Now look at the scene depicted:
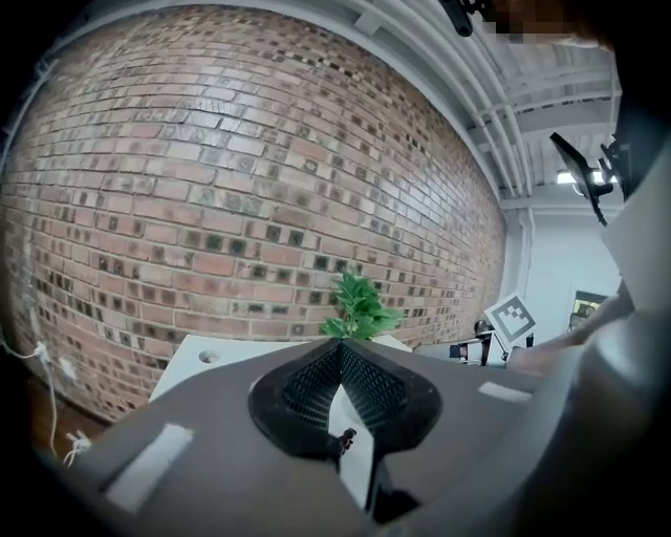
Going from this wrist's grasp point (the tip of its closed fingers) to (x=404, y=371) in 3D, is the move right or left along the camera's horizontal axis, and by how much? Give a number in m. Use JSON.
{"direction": "right", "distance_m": 0.024}

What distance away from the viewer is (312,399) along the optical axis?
0.074 meters

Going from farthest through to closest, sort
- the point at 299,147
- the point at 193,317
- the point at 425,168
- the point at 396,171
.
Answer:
the point at 425,168 > the point at 396,171 > the point at 299,147 > the point at 193,317

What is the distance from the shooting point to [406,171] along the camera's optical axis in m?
0.658

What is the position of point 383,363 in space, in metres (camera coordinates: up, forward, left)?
(-0.051, 0.073, -0.023)

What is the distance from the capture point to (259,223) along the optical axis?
419 mm

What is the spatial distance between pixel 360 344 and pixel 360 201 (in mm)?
550

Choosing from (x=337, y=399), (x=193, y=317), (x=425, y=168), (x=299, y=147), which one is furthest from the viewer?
(x=425, y=168)

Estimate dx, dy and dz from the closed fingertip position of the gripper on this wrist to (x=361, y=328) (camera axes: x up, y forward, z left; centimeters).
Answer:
(-13.2, 33.0, -5.9)

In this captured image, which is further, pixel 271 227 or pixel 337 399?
pixel 271 227

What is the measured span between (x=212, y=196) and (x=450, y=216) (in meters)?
1.205

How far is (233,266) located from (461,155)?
1718 mm

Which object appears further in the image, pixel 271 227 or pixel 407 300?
pixel 407 300

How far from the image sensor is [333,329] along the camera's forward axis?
0.434 meters

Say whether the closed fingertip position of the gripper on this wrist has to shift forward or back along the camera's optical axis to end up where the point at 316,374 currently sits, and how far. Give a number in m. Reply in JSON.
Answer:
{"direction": "back", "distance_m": 0.032}

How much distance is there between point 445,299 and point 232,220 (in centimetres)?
122.4

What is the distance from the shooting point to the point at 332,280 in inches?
21.59

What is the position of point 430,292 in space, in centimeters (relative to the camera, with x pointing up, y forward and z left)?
(-15.7, 84.5, -54.1)

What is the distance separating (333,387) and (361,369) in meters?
0.033

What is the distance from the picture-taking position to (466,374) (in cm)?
5.4

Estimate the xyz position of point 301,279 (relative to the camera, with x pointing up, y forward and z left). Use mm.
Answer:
(-45, 497, 117)

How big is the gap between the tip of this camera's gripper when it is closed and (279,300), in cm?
41.3

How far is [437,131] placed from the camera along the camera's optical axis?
2.567 feet

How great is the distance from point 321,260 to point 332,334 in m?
0.234

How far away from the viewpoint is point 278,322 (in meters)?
0.478

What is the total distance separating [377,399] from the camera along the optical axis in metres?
0.067

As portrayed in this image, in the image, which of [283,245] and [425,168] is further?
[425,168]
